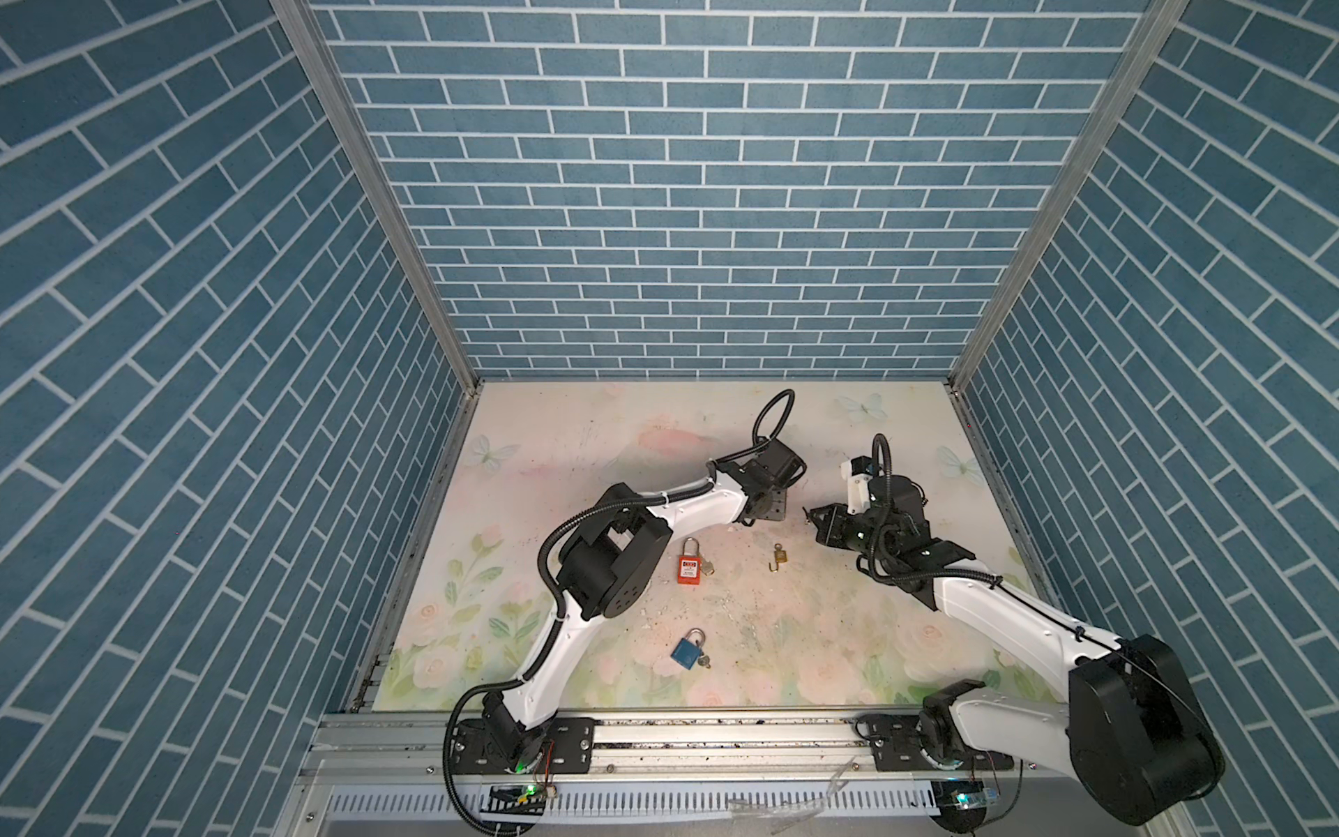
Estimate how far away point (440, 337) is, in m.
1.143
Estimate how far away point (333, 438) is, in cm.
79.9
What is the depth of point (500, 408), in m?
1.194
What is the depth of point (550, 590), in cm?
56.5
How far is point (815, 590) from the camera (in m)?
0.909
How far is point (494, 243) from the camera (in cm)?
99.5
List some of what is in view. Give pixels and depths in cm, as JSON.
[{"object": "small brass padlock", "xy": [780, 555], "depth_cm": 94.2}, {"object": "red safety padlock", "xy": [690, 566], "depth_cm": 91.7}, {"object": "aluminium rail base", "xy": [360, 775], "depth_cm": 73.2}]
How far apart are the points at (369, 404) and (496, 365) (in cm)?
37.1
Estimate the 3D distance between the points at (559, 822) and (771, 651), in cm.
38.1
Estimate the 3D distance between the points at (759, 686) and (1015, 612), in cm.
42.7
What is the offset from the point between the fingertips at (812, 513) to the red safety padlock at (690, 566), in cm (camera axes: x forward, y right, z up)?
3.5, -21.0, -10.1
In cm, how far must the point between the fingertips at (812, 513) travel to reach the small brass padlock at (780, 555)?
11.6
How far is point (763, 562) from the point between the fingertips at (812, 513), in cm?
14.0
